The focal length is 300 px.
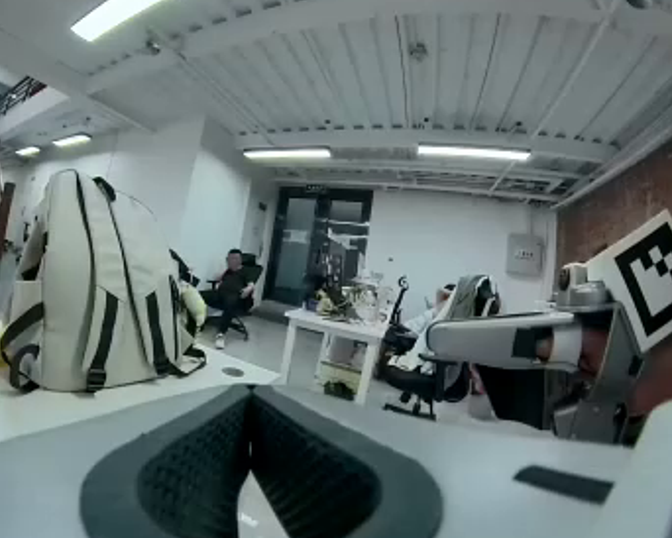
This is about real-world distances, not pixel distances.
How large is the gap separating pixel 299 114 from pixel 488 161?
2548mm

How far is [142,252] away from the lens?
0.49m

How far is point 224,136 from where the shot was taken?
369.8cm

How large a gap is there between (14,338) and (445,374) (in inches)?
77.67

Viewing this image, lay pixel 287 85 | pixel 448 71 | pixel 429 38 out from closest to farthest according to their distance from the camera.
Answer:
pixel 429 38 → pixel 448 71 → pixel 287 85

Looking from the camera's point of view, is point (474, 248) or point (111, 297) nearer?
point (111, 297)

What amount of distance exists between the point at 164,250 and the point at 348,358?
231.1 cm

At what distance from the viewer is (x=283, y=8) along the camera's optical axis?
64.03 inches

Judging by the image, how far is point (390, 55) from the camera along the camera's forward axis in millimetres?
2210

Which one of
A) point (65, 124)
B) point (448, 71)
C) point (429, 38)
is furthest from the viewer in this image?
point (65, 124)

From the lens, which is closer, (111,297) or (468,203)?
(111,297)

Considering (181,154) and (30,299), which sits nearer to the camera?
(30,299)

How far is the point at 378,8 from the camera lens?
4.991 ft

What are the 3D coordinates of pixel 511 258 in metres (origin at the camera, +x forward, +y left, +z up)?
(4.649, -2.780, 0.135)

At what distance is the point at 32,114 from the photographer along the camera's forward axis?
2.39m

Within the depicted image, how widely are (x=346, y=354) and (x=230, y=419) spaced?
105.94 inches

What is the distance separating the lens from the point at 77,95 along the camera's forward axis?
214.0 centimetres

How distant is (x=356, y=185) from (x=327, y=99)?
201.1 cm

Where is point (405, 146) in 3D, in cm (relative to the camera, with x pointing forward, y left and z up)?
(352.6, -89.2, 145.9)

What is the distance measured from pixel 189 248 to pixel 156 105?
194.1 centimetres

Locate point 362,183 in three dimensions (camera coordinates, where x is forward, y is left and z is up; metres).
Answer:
(4.772, -0.458, 1.364)

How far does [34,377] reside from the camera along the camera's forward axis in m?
0.30

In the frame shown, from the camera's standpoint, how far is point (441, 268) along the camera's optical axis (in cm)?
477.3
